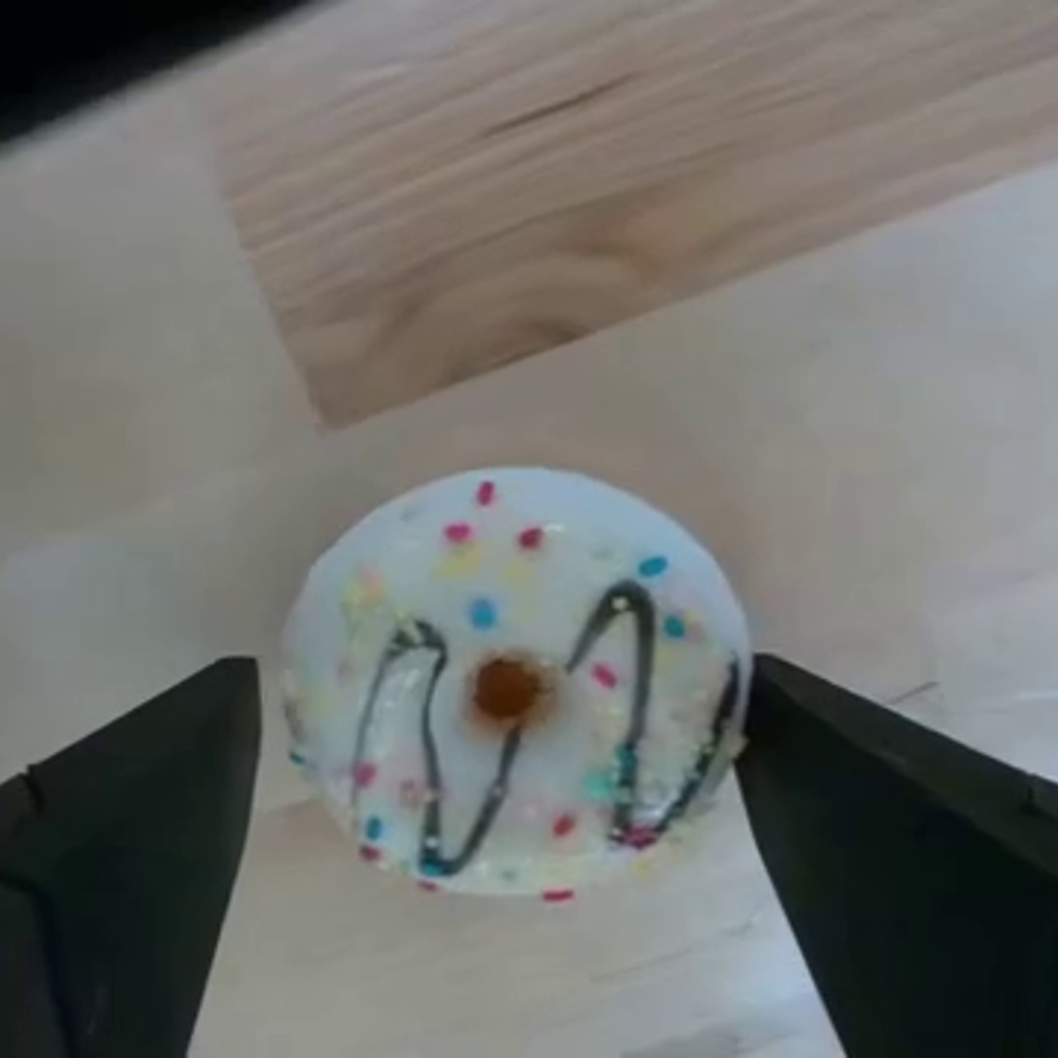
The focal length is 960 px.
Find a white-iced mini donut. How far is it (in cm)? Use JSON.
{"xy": [515, 630], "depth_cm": 9.7}
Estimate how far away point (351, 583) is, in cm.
9.9
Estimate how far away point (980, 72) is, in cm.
9.2
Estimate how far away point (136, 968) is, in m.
0.07
